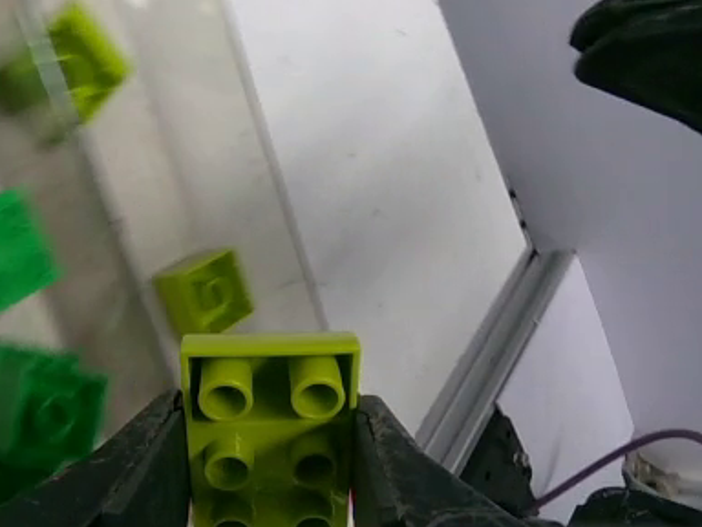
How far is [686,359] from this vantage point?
663 millimetres

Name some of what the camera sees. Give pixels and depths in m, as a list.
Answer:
- yellow-green lego (271, 407): 0.132 m

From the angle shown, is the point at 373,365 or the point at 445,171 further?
the point at 445,171

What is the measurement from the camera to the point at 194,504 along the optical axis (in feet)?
0.43

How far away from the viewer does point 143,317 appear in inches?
11.68

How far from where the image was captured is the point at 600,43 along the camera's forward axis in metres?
0.14

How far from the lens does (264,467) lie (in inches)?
5.23

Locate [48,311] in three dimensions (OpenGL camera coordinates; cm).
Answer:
(-11.4, -1.8, -26.3)

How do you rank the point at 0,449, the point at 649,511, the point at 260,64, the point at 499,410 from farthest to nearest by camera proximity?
1. the point at 499,410
2. the point at 649,511
3. the point at 260,64
4. the point at 0,449

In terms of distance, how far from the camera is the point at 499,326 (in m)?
0.55

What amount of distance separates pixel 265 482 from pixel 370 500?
0.120 feet

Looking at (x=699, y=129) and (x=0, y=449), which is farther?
(x=0, y=449)

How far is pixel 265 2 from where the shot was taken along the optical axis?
37.0 cm

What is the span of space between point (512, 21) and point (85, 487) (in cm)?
52.4

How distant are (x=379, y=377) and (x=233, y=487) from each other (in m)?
0.30

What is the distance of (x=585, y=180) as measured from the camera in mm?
599

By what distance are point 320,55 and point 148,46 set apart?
124 millimetres

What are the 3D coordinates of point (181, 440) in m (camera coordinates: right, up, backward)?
(-0.030, -0.031, -0.124)
